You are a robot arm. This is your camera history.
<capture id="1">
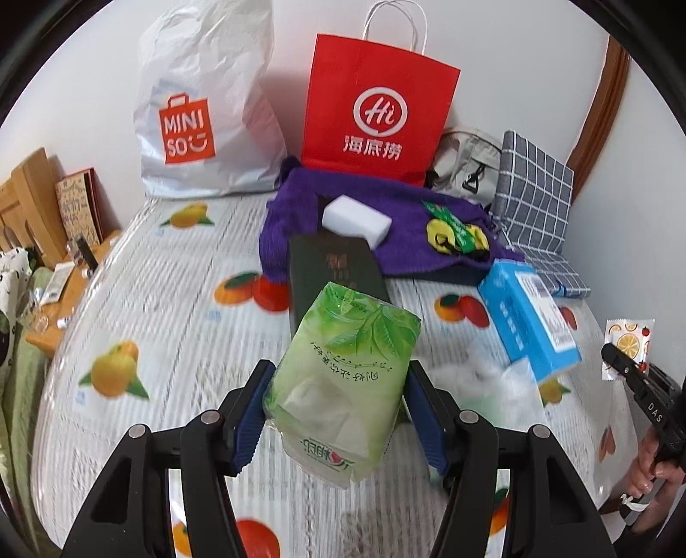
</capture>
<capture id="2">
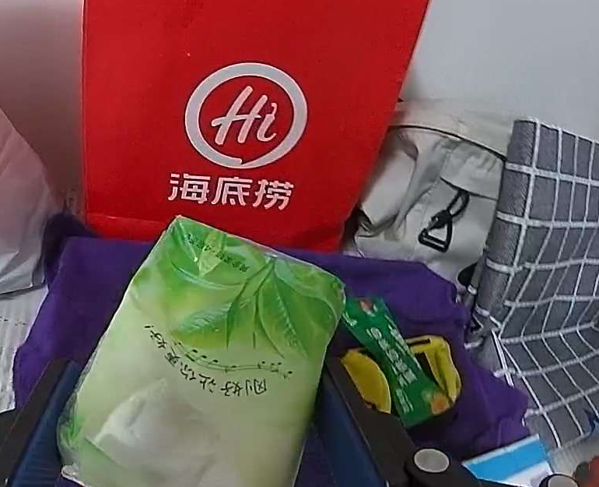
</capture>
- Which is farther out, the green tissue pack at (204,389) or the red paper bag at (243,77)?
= red paper bag
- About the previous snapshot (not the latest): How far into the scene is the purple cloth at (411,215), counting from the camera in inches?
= 16.2
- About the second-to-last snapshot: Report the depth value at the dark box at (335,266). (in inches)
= 8.6
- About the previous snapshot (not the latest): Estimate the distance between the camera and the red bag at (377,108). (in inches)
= 12.8
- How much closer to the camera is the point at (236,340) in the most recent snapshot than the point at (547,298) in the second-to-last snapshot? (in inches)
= 6.2
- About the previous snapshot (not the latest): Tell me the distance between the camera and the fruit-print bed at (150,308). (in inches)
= 8.9
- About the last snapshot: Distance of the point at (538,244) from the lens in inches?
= 15.8
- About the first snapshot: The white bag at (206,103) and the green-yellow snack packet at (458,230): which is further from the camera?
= green-yellow snack packet
